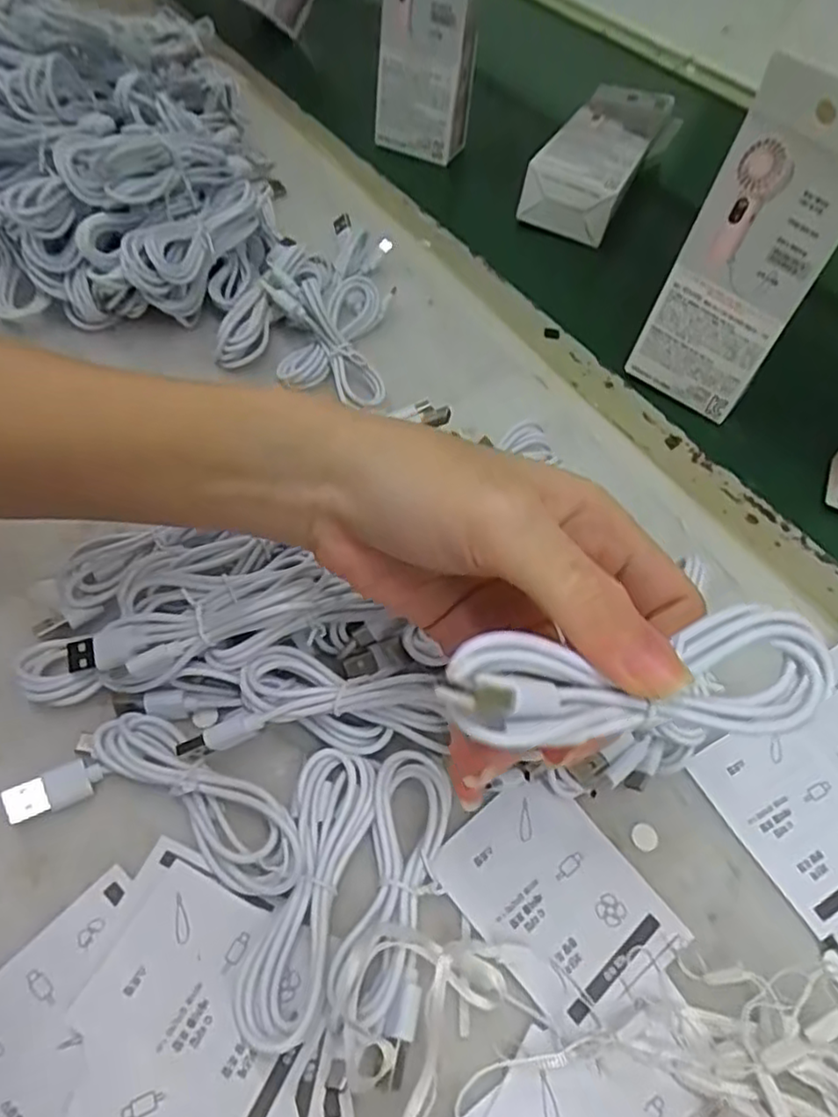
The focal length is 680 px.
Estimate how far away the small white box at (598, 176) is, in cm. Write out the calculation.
Opposite edges: (642, 89), (545, 230)
Actual span ~ 13.4 cm
Span in the image = sqrt((642 - 545)**2 + (230 - 89)**2) = 171 px
Distance = focal length * actual span / span in the image = 680 * 13.4 / 171 = 53.3 cm
